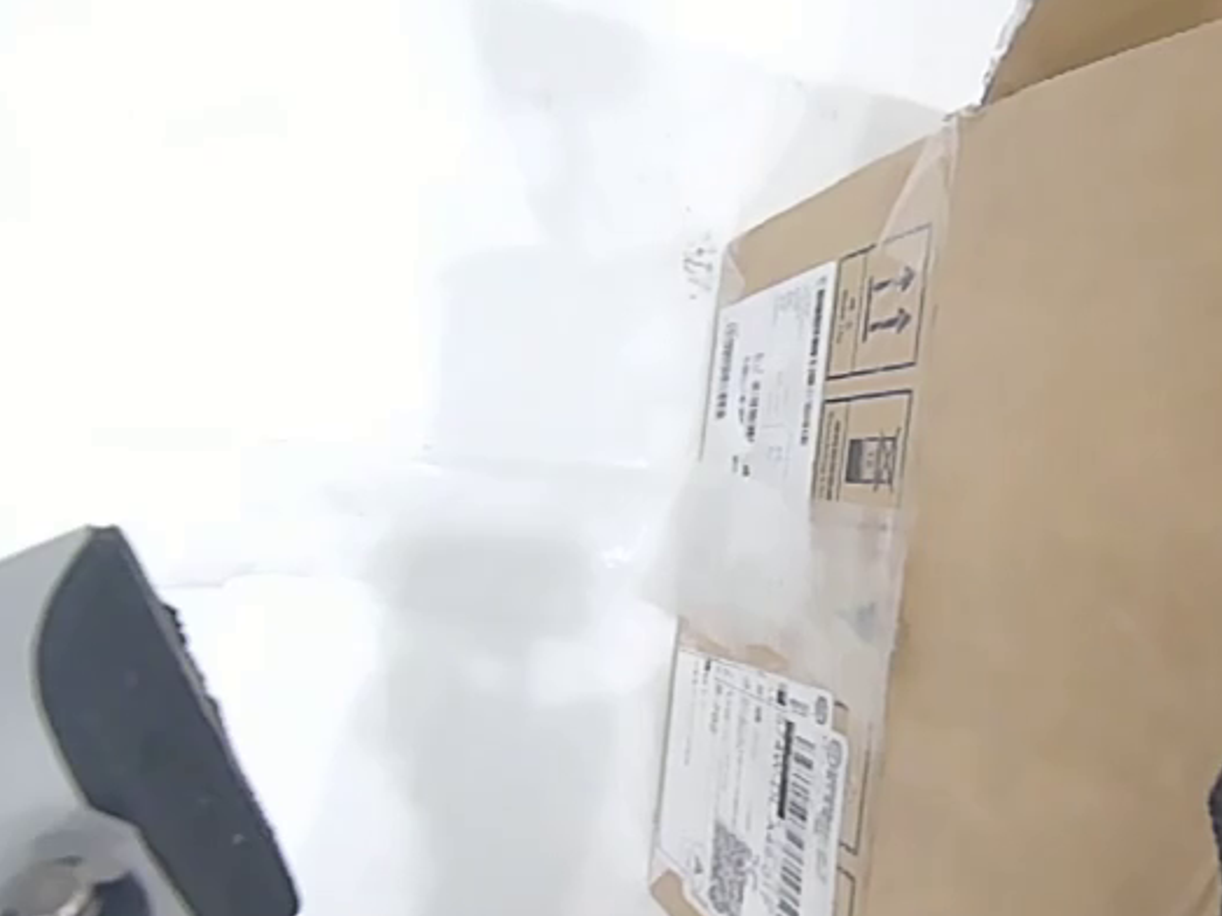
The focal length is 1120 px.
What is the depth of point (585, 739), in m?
0.399
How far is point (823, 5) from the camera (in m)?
0.402
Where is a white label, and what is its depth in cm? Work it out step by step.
Location: (769, 356)
Edge pixels: (754, 478), (780, 283)
Size in pixels = sqrt((780 - 754)**2 + (478 - 283)**2) = 197 px
True size ~ 6.0 cm
Depth = focal length * true size / size in pixels = 1120 * 6.0 / 197 = 34.1 cm
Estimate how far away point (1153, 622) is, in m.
0.183
